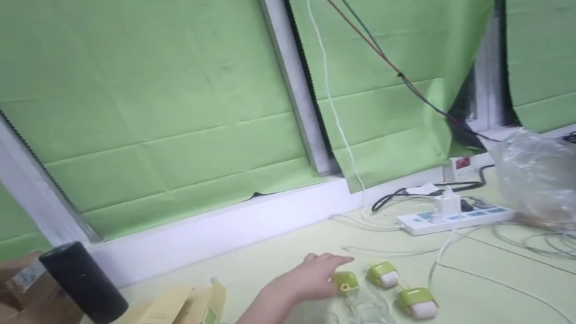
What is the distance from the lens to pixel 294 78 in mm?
676

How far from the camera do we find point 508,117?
3.332 feet

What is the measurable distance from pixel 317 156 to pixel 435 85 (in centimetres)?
52.2

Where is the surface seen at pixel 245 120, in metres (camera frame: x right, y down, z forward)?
(-0.128, -0.160, 0.685)

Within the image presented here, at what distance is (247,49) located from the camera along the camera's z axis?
0.646 metres

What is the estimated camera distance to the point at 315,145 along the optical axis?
0.735m

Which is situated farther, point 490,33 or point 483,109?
point 483,109

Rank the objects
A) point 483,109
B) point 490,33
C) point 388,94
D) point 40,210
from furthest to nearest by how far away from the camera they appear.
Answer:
point 483,109 > point 490,33 > point 388,94 > point 40,210

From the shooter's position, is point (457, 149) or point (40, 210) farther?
point (457, 149)

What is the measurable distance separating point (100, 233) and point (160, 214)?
0.582 feet

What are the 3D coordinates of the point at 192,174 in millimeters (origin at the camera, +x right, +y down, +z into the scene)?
(-280, 50, 642)

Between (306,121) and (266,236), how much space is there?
1.544 ft

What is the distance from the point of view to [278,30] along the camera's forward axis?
2.098ft

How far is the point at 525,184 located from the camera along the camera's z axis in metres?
0.468

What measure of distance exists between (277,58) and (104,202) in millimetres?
721

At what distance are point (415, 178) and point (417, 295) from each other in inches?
22.20

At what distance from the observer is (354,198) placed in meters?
0.722

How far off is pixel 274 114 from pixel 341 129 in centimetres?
20.8

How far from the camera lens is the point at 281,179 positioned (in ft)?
2.355

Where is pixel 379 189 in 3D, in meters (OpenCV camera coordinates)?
(0.286, 0.116, 0.751)

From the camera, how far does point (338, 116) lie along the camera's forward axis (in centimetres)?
67.8

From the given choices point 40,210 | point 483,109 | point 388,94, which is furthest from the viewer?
point 483,109
